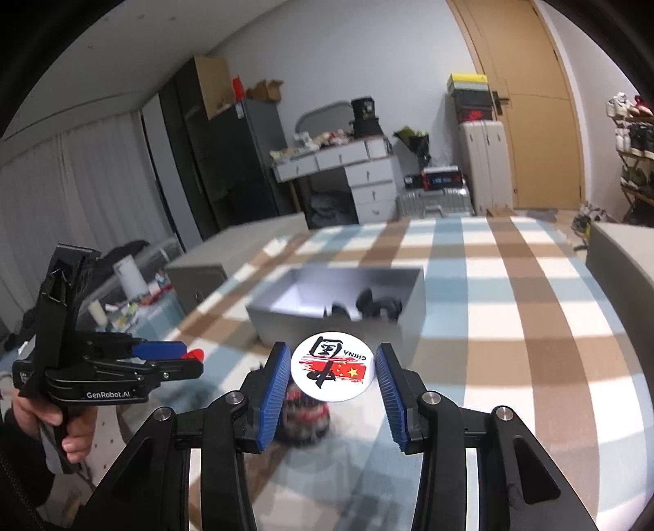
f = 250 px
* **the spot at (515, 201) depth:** 1.661 metres
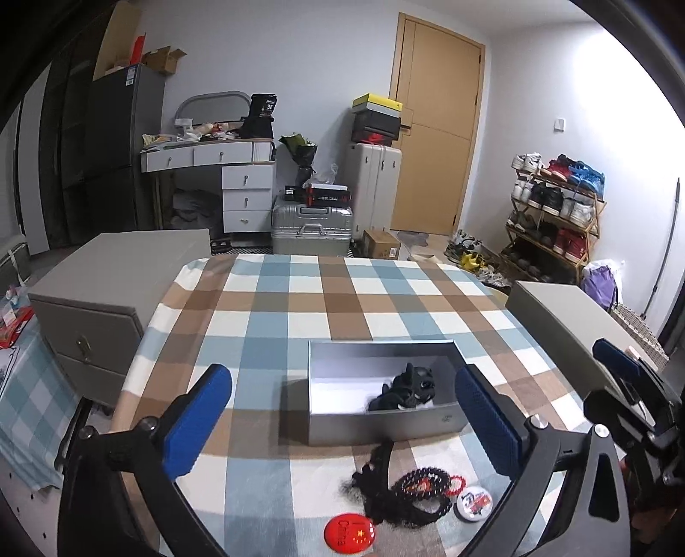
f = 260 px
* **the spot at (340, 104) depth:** 1.674 metres
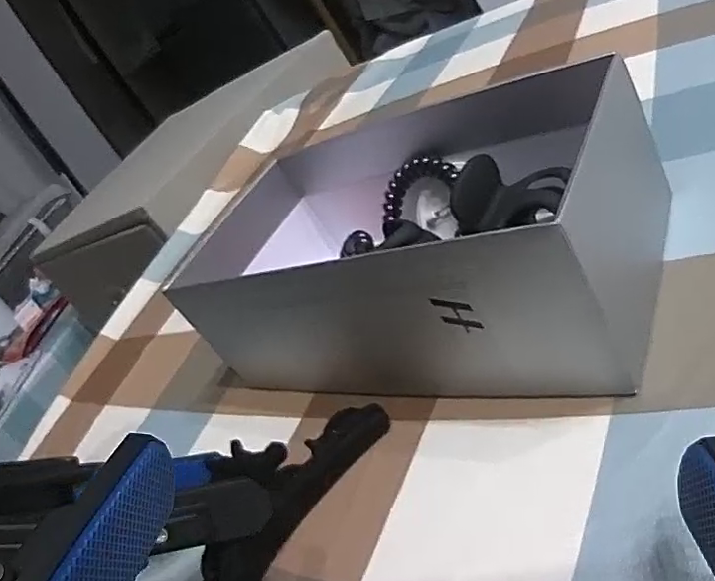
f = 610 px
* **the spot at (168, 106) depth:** 2.519 metres
